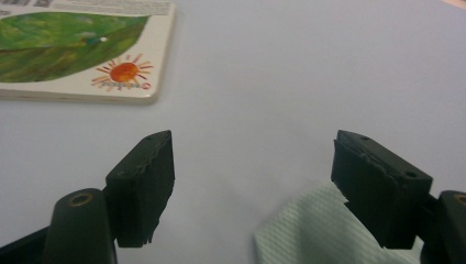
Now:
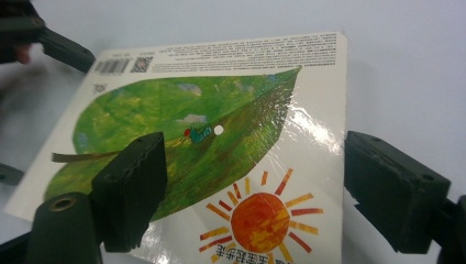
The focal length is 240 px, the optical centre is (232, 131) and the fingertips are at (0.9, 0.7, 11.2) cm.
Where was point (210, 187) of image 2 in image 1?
[98, 62]
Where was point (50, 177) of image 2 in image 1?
out of view
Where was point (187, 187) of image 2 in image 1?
[84, 62]
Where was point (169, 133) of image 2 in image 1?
[70, 40]
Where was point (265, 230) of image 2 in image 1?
[126, 75]
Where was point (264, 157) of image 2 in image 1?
[129, 49]
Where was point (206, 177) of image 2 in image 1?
[95, 58]
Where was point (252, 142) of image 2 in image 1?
[123, 44]
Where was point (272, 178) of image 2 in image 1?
[131, 57]
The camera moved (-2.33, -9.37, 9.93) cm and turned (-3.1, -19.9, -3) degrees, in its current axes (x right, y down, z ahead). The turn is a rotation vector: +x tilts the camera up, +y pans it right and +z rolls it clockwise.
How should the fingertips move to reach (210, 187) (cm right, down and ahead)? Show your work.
In image 1: (98, 62)
Lens distortion: small
Corrected for the turn = (98, 62) rotated by (3.1, 19.9, 3) degrees = (195, 52)
Shift in y = 52 − 187 = -135 px
Pixels from centre = 52 − 131 = -79 px
Depth = (focal length × move down − pixels from centre × move ahead) ÷ shift = (240 × (-9.37) − (-79) × 9.93) ÷ (-135) = (-2248.8 − (-784.47)) ÷ (-135) = -1464.33 ÷ (-135) = 10.8 cm
Right of the camera = (x − centre x) × depth ÷ focal length = (210 − 232) × 10.8 ÷ 240 = -1.0 cm
Down from the camera = (y − centre y) × depth ÷ focal length = (187 − 131) × 10.8 ÷ 240 = 2.5 cm
From the fingertips = (right, down, depth) − fingertips = (-1.0, 2.5, 10.8) − (0.9, 0.7, 11.2) = (-1.9, 1.8, -0.4) cm
Between the fingers? maybe
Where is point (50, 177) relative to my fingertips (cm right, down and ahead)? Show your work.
In image 1: out of view, so can't triangulate
Depth ≈ 14.0 cm
Right of the camera ≈ -10.8 cm
Down from the camera ≈ 2.7 cm
From the fingertips = (right, down, depth) − fingertips = (-10.8, 2.7, 14.0) − (0.9, 0.7, 11.2) = (-11.7, 2.0, 2.8) cm
Between the fingers? no
